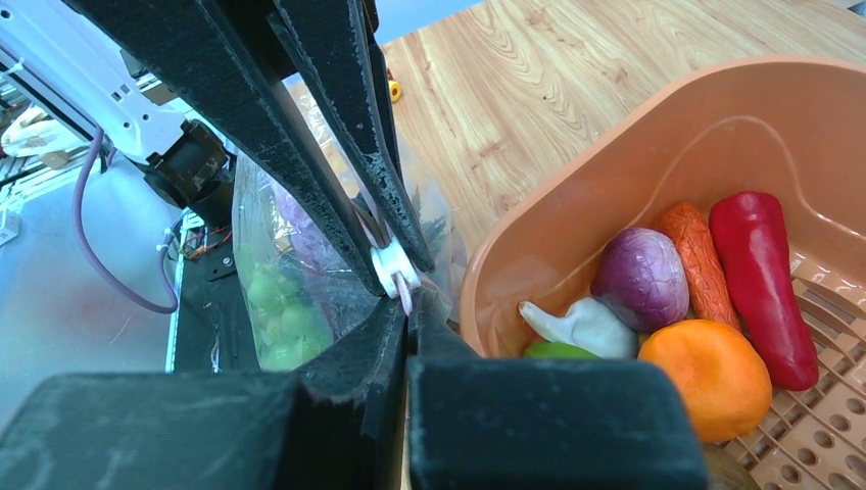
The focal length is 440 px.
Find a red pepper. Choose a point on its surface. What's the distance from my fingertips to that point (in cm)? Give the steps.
Where the fingertips would meet: at (411, 295), depth ≈ 14.9 cm
Red pepper: at (747, 222), depth ≈ 31.2 cm
Forward = object depth − fingertip depth = 31.2 − 14.9 = 16.3 cm
Right of the fingertips ≈ 23.4 cm
Down from the fingertips ≈ -3.3 cm
Distance = √(forward² + right² + down²) = √(16.3² + 23.4² + (-3.3)²) = 28.7 cm
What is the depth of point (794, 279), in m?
0.327
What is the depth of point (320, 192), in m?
0.106
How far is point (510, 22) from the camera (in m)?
0.652
